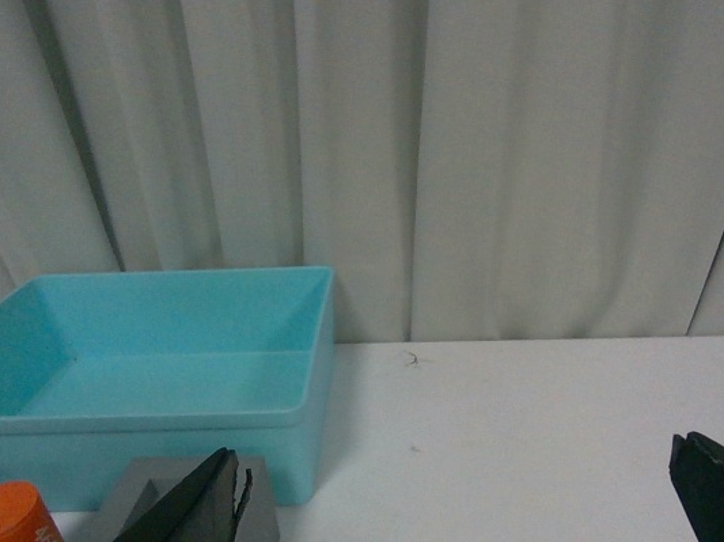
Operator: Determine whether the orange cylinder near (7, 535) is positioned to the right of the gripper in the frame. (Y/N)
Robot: N
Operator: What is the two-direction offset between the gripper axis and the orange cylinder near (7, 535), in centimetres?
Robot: 23.0 centimetres to the left and 18.8 centimetres down
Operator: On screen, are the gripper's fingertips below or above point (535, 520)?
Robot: above
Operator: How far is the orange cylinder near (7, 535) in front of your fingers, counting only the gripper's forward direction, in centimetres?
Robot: 13.2 centimetres
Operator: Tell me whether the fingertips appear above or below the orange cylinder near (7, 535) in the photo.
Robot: above
